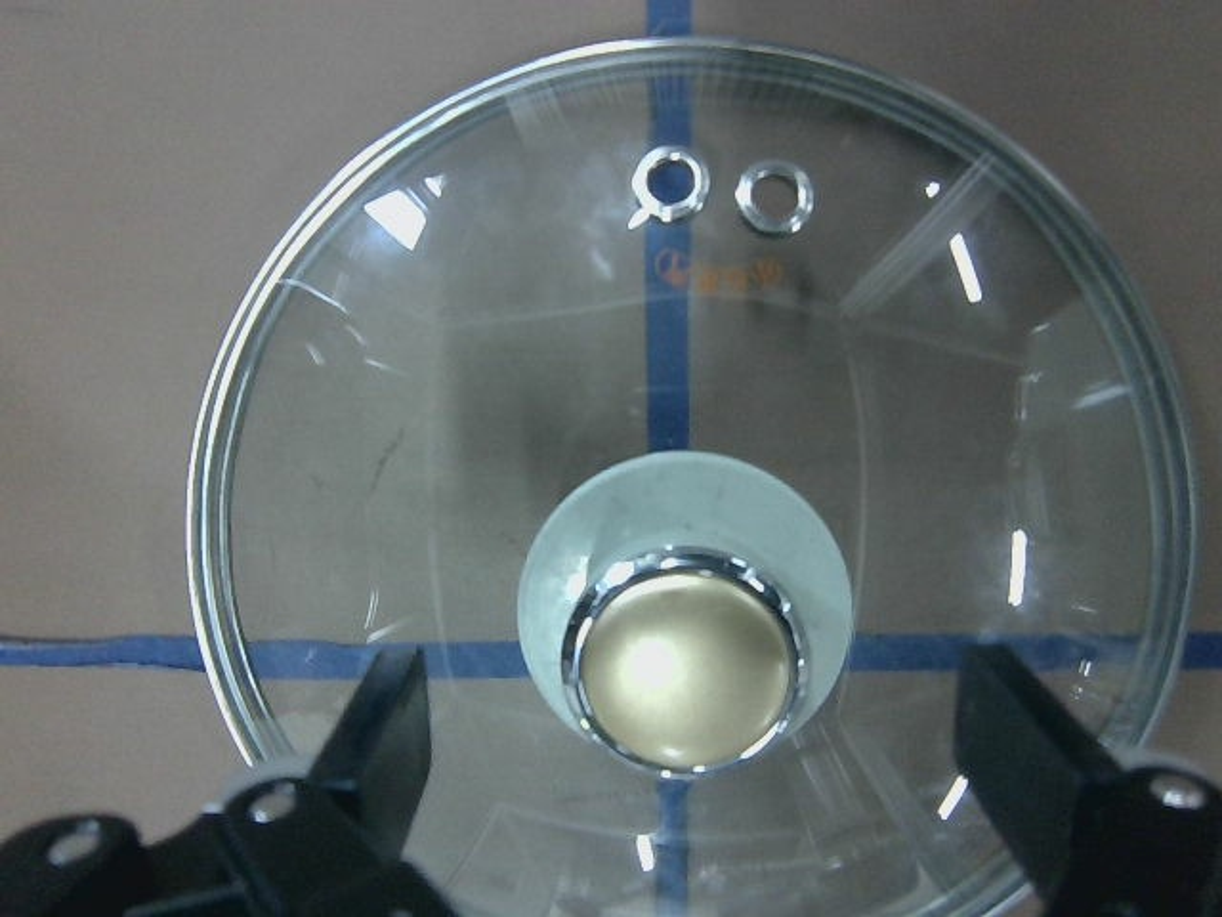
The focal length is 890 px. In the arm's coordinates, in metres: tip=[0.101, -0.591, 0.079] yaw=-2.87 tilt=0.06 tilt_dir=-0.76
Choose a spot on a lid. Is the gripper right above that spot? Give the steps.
Lid: at (749, 272)
Going straight down, the gripper lands at: (690, 672)
Gap right in the picture ~ 0.015 m
Gap up in the picture ~ 0.073 m
Picture right, in the arm's axes = (cos(yaw), sin(yaw)) = (cos(-2.87), sin(-2.87)) = (-0.963, -0.268)
Picture up, in the arm's axes = (-sin(yaw), cos(yaw)) = (0.268, -0.963)
Move = gap right * picture right + gap up * picture up = 0.015 * (-0.963, -0.268) + 0.073 * (0.268, -0.963) = (0.005, -0.074) m
Target = tip + move = (0.101, -0.591) + (0.005, -0.074) = (0.106, -0.665) m
Length of the move = sqrt(0.005**2 + (-0.074)**2) = 0.074 m
Lined up (within 0.02 m)? 0.074 >= 0.02, so no
